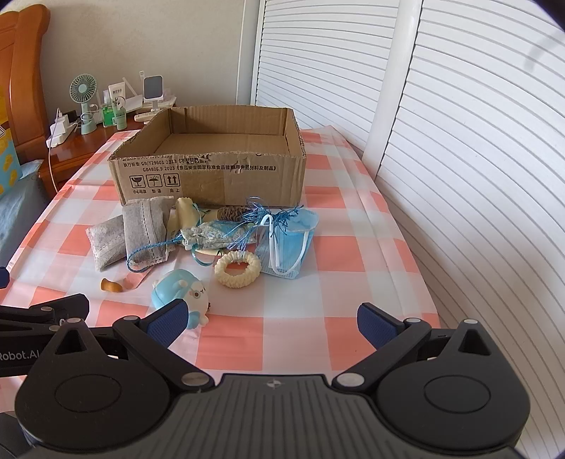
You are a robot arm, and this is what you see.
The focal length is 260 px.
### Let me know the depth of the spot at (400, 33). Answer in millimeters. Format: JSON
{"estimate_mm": 309}

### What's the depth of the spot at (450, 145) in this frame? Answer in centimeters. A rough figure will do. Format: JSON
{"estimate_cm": 32}

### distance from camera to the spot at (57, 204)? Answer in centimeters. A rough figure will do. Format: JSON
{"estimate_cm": 32}

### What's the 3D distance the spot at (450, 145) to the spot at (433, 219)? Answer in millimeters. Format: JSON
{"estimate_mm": 129}

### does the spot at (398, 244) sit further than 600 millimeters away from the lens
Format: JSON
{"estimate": false}

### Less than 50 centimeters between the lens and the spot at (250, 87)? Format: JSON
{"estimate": false}

